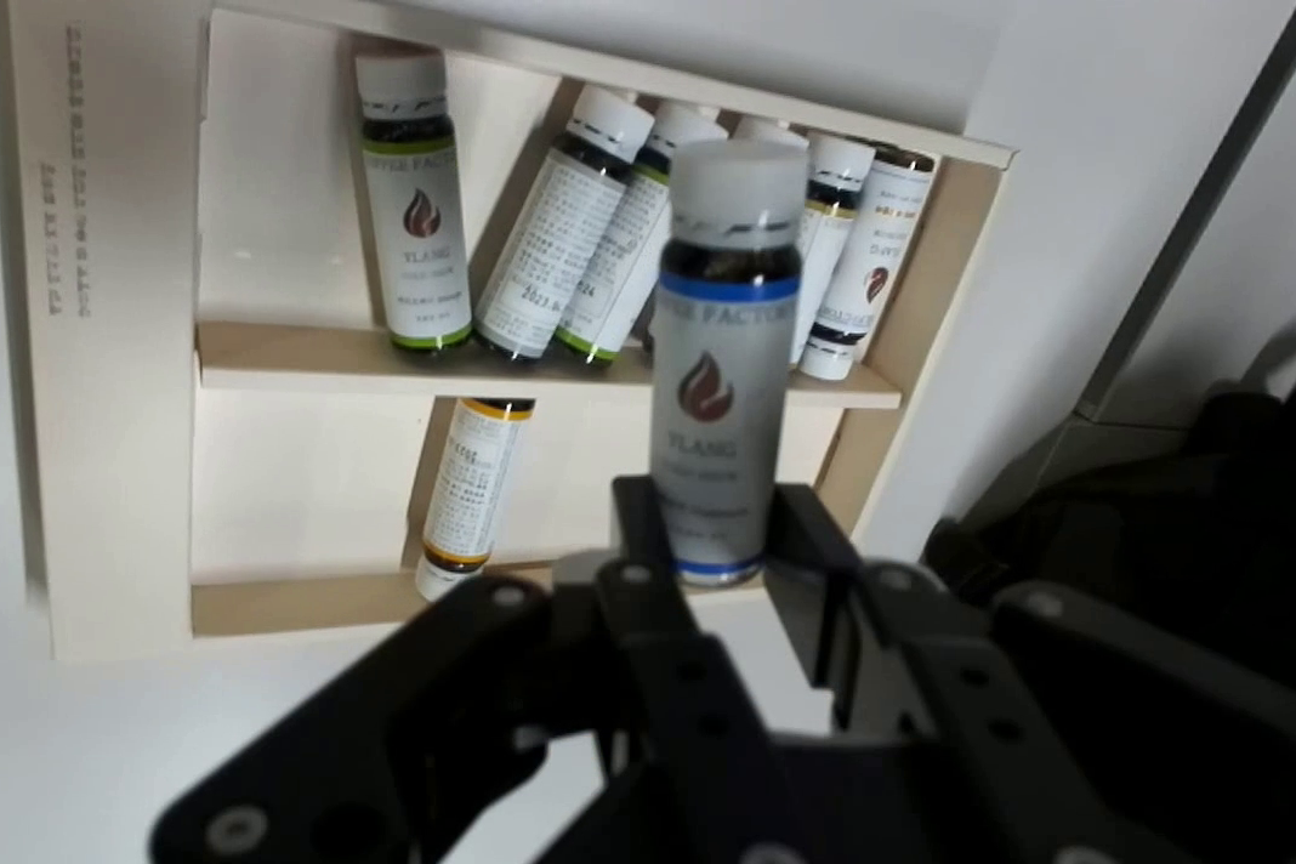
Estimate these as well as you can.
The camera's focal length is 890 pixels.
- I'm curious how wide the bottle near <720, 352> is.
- 23mm
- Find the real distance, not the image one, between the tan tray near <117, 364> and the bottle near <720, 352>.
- 152mm
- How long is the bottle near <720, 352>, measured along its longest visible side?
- 76mm
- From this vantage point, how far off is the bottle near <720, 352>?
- 145mm
